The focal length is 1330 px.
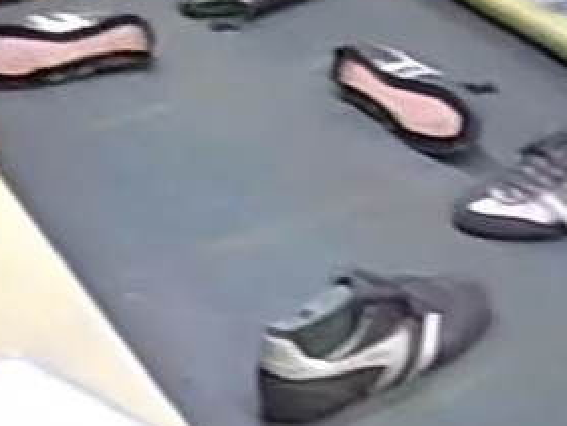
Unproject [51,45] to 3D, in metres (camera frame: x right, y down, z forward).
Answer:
(-0.344, -0.249, 1.999)

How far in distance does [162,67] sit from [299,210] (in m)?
0.445

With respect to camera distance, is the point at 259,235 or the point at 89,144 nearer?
the point at 259,235

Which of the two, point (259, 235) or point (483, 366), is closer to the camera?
point (483, 366)

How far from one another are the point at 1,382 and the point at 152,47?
877 mm

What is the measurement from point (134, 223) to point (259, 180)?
0.592 ft

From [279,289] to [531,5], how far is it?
76.5cm

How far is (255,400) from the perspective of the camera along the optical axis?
1.319 m

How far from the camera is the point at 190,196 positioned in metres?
1.721

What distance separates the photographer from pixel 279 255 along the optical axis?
156.7cm

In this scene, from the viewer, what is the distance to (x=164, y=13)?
7.264ft

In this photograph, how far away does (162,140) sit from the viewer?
1.836 meters

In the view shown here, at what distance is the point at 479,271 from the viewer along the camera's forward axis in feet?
4.924

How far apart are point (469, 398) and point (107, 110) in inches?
32.46

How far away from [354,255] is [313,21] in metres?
0.666

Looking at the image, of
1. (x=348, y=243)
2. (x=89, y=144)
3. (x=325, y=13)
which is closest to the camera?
(x=348, y=243)

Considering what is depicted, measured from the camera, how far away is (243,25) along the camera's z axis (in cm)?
215.7

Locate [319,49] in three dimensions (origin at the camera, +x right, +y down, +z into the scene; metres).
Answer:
(0.056, -0.249, 2.029)

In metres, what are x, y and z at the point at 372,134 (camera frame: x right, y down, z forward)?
(0.120, -0.107, 1.800)

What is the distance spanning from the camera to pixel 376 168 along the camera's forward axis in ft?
5.655

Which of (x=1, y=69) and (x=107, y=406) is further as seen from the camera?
(x=1, y=69)

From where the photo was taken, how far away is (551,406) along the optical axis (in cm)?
126.9

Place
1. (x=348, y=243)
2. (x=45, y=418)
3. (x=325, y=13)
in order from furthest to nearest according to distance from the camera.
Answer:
(x=325, y=13)
(x=348, y=243)
(x=45, y=418)
